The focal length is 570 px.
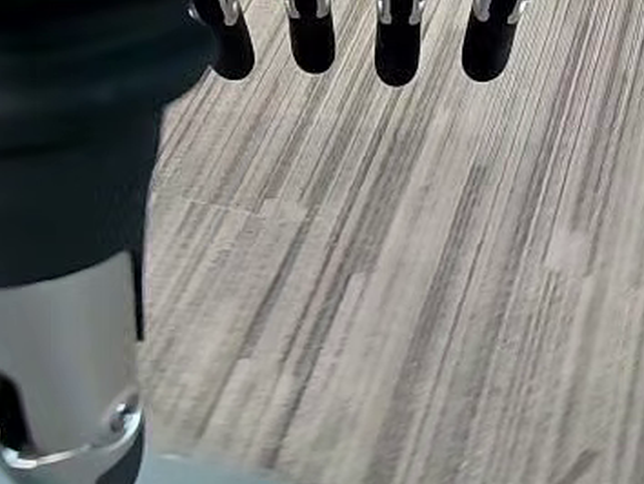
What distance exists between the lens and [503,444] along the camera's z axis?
474 millimetres

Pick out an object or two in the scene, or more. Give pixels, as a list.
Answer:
- floor (623,326)

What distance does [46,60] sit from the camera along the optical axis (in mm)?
50

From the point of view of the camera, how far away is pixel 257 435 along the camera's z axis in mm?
544

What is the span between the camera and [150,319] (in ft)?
2.15

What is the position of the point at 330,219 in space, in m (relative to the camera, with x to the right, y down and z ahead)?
(0.009, -0.026, 0.639)

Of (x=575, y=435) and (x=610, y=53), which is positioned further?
(x=610, y=53)

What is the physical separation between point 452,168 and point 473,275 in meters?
0.14

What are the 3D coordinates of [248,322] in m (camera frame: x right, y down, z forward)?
(-0.078, 0.085, 0.608)

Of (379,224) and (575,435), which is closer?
(575,435)

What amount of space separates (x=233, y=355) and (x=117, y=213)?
552 millimetres

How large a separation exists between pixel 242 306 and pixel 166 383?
110mm

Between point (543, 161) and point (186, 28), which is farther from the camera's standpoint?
point (543, 161)

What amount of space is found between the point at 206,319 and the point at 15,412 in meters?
0.57

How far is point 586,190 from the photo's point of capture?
56.2cm

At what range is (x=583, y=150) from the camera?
23.06 inches

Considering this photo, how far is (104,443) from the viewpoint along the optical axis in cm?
7.4

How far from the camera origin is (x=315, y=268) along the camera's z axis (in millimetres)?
613
